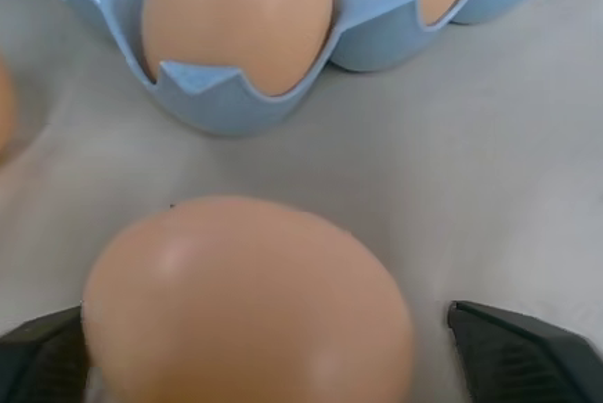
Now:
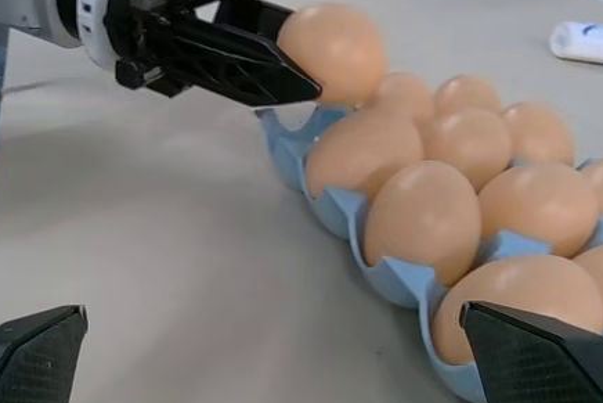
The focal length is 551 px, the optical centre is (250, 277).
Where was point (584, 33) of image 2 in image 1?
out of view
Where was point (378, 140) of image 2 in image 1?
out of view
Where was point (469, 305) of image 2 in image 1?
on the gripper
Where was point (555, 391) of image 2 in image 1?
on the gripper
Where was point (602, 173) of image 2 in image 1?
out of view
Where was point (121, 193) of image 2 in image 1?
out of view
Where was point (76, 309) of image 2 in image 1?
on the gripper
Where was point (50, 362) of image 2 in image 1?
on the gripper
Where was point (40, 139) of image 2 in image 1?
out of view
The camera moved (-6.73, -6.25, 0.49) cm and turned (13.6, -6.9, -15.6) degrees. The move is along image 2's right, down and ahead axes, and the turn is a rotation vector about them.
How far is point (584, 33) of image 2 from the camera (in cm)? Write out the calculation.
In image 1: out of view, so can't triangulate
Depth by eye ≈ 53.2 cm
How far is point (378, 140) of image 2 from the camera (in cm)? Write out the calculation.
In image 1: out of view, so can't triangulate
Depth by eye ≈ 23.3 cm
